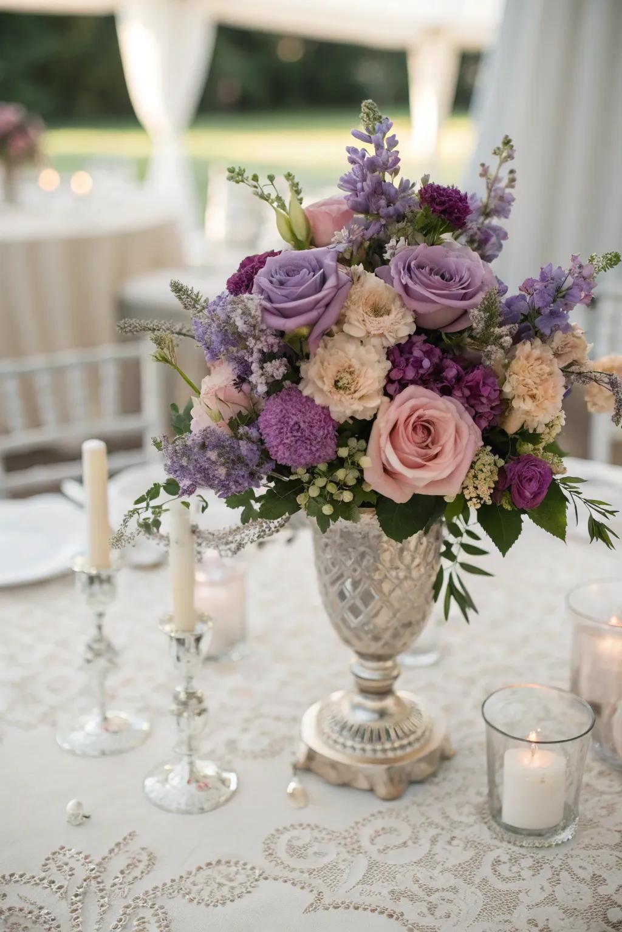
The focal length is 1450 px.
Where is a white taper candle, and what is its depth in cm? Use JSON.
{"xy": [96, 502], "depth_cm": 106.1}
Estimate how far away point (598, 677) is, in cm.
103.5
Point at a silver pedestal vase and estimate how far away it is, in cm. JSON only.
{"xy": [377, 634], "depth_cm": 100.8}
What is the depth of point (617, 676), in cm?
102.5
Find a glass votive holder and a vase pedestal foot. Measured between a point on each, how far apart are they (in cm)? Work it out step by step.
Glass votive holder: at (536, 761), depth ≈ 94.3 cm
Vase pedestal foot: at (372, 766), depth ≈ 100.9 cm
Gap across the image ≈ 10.6 cm
Depth gap = 100.9 − 94.3 = 6.6 cm
Distance = √(gap across the image² + depth gap²) = √(10.6² + 6.6²) = 12.5 cm
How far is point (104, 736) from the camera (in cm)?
106.6
